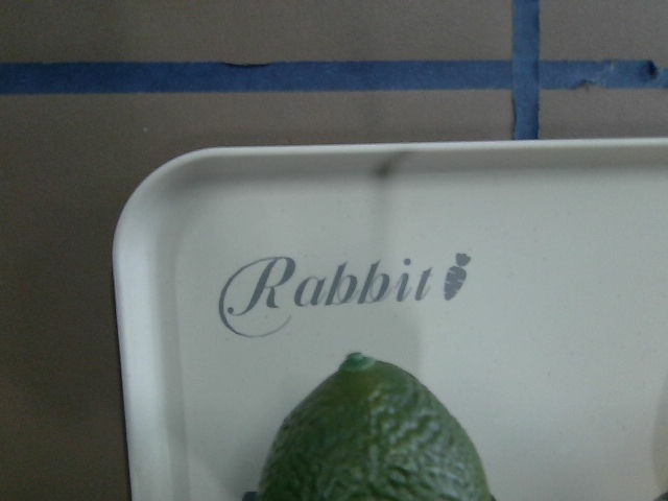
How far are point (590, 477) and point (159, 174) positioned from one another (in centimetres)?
18.9

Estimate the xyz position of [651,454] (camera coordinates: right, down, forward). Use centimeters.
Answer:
(12.2, 7.7, 18.5)

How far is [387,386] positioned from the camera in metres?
0.121

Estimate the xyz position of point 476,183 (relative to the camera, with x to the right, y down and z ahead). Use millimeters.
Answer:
(49, -24, 169)

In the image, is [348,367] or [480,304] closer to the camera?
[348,367]

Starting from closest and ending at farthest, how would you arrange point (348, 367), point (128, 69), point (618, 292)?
1. point (348, 367)
2. point (128, 69)
3. point (618, 292)

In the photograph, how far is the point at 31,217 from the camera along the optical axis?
157 mm

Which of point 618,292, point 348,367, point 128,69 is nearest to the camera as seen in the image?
point 348,367

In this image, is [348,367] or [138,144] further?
[138,144]

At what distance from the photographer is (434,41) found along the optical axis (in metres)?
0.165

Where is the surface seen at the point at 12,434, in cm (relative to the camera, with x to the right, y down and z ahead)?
(-10.9, 6.1, 16.3)

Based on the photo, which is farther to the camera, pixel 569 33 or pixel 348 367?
pixel 569 33

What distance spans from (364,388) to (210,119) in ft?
0.327

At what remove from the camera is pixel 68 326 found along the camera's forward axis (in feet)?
0.530

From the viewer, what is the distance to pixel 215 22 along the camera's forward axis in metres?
0.157

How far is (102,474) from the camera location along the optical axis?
0.548 feet

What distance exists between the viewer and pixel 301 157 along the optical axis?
15.3 cm

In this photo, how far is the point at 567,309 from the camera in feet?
0.580

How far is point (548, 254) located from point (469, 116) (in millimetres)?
57

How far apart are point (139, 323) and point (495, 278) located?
122mm

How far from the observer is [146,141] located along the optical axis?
0.159 meters

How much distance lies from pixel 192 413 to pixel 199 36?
0.126 m
